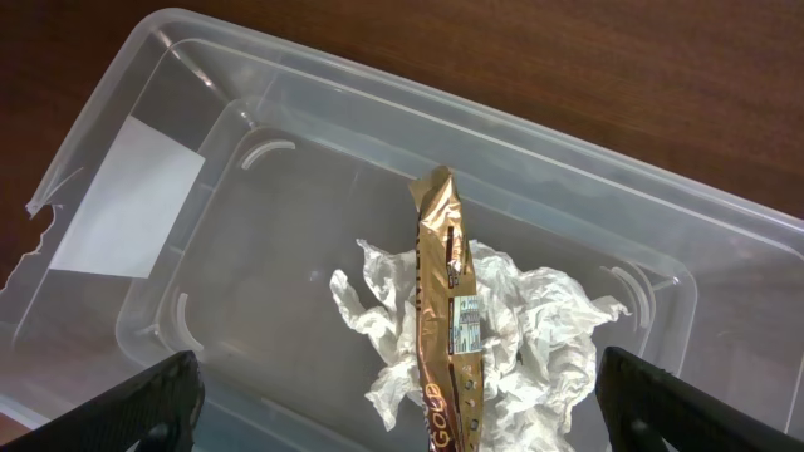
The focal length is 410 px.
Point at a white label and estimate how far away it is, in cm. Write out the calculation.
Location: (467, 344)
Edge pixels: (464, 297), (467, 352)
Size in pixels = sqrt((467 - 464)^2 + (352 - 297)^2) = 55 px
Actual size ≈ 2.9 cm
Distance = focal length * actual size / size in pixels = 410 * 2.9 / 55 = 21.6 cm
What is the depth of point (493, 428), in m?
0.219
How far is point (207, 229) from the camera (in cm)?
27.5
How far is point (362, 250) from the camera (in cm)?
26.2
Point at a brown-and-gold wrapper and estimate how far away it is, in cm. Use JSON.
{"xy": [447, 315], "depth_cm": 21.0}
